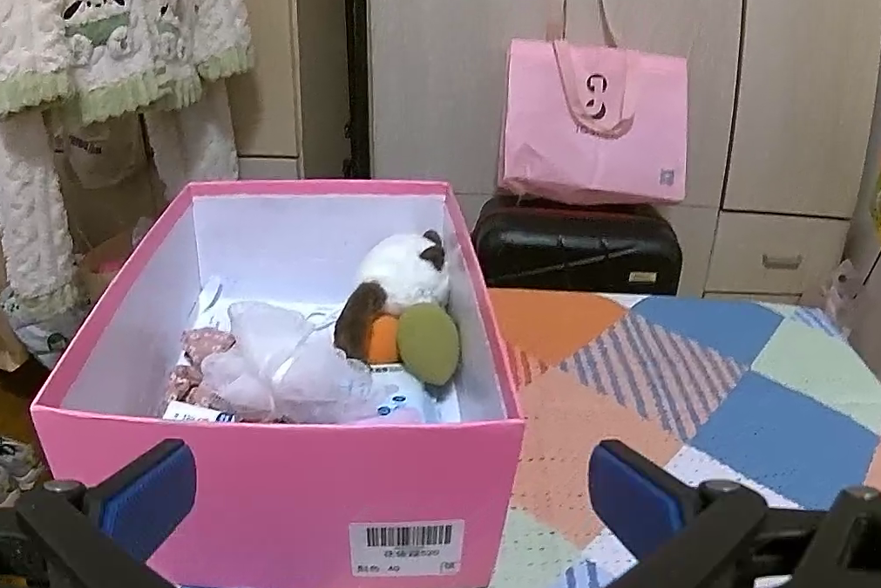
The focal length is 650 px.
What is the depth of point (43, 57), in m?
0.75
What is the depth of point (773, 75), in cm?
102.9
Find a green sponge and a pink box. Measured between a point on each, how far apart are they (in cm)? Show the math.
Green sponge: at (429, 341), depth ≈ 41.4 cm
Pink box: at (288, 506), depth ≈ 25.8 cm
Difference across the image ≈ 8.9 cm
Depth difference = 41.4 − 25.8 = 15.6 cm
Total distance = √(difference across the image² + depth difference²) = √(8.9² + 15.6²) = 18.0 cm
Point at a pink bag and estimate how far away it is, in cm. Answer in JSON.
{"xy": [593, 120], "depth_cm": 101.4}
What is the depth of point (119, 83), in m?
0.90
